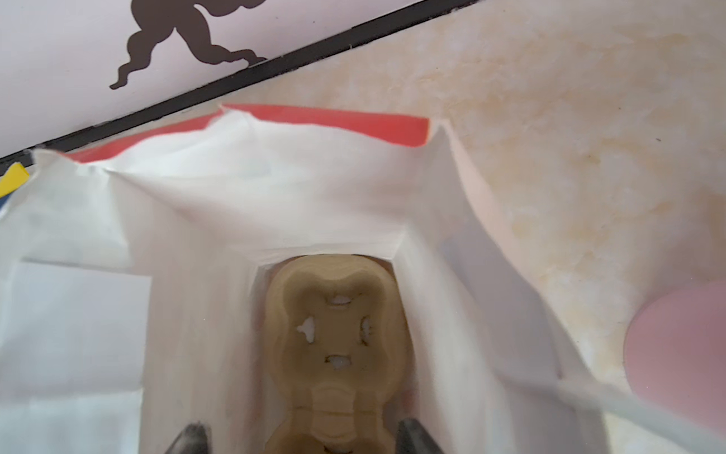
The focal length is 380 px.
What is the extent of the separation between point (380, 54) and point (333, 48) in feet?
0.20

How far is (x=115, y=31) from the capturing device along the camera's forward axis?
0.37 meters

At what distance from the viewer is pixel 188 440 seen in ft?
0.26

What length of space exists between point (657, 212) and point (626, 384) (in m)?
0.12

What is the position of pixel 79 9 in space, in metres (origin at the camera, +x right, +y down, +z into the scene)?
(-0.286, -0.206, 0.335)

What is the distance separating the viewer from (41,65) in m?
0.37

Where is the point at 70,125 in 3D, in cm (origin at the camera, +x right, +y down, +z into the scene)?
(-40.3, -13.2, 45.7)

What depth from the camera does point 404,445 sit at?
92 millimetres

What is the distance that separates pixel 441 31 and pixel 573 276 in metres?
0.24

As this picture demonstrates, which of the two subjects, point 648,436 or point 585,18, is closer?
point 648,436

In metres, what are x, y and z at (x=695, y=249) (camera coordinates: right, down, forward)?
(0.232, 0.015, 0.315)

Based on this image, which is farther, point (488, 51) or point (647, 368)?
point (488, 51)

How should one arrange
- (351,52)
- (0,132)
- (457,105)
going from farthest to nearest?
(0,132)
(351,52)
(457,105)

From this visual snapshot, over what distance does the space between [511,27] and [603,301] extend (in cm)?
24.0

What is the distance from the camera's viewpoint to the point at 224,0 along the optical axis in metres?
0.37

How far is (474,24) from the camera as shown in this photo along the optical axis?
38.7 cm

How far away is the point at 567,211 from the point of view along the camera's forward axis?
1.093 ft

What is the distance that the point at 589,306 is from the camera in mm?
314

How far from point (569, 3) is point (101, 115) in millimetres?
543

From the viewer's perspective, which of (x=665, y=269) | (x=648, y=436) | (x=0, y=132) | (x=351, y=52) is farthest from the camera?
(x=0, y=132)

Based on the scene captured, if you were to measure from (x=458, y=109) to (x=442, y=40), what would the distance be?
0.238ft

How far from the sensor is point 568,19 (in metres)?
0.37

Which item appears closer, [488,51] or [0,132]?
[488,51]
